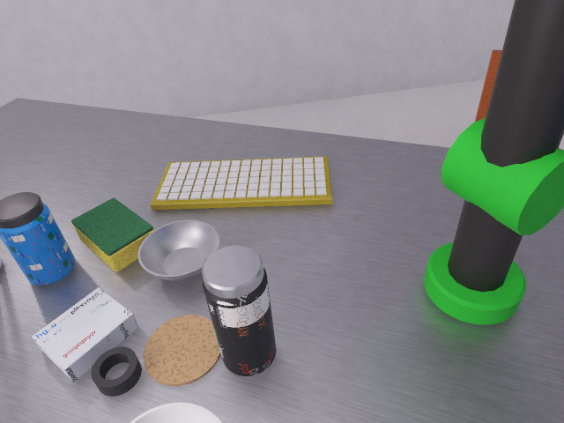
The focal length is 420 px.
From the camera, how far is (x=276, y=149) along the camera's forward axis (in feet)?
2.75

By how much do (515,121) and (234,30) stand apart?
94.23 inches

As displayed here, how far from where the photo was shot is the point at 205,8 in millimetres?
2390

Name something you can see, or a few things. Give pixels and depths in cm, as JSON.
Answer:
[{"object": "box", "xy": [85, 333], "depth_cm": 49.0}, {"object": "keyboard", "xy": [244, 183], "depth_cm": 72.5}, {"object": "bowl", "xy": [178, 249], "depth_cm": 62.4}]

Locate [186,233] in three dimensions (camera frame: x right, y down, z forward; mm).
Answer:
(-143, 32, 630)

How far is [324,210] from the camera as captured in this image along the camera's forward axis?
680mm

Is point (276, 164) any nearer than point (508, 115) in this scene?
No

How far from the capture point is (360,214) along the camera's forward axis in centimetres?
66.6

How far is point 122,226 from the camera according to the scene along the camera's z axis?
0.62 m

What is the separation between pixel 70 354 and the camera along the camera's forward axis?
469mm

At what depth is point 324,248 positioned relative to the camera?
612 mm

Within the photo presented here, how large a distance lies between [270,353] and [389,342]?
0.14 metres

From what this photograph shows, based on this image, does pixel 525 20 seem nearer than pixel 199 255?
Yes

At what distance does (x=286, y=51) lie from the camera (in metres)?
2.61

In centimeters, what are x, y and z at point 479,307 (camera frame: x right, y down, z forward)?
(22.4, 10.9, 47.8)

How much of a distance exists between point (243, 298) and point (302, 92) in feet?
8.43

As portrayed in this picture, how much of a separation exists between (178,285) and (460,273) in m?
0.36

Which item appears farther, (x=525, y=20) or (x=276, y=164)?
(x=276, y=164)
